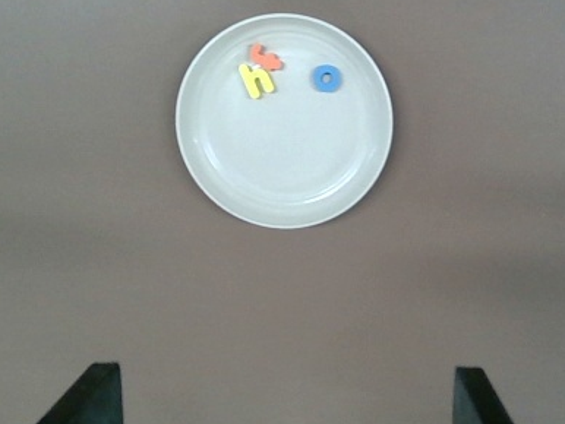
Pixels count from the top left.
Q1. If I'm looking through this camera, how far away is the surface at <391, 272> (cm)?
A1. The surface at <391, 272> appears at a camera distance of 57.1 centimeters.

Q2. For this image, determine the depth of the surface at <384, 2>. Use cm.
A2. From the viewpoint of this photo, the surface at <384, 2> is 49.9 centimeters away.

Q3. How far from the camera would you say the surface at <467, 19> is (cm)?
A3. Along the camera's viewing axis, the surface at <467, 19> is 49.4 centimeters out.

Q4. How far back from the lens is the surface at <76, 106> (cm)?
A4. Relative to the camera, the surface at <76, 106> sits at a depth of 55.9 centimeters.

Q5. Estimate depth: the surface at <554, 288>. Use cm.
A5. The camera sees the surface at <554, 288> at a depth of 55.6 centimeters.

Q6. how about the surface at <401, 177>, is it farther than 22 centimeters from the camera
A6. yes

Q7. How much distance separates the camera from the surface at <439, 326> (cm)?
A7. Looking through the camera, the surface at <439, 326> is about 58.1 centimeters away.

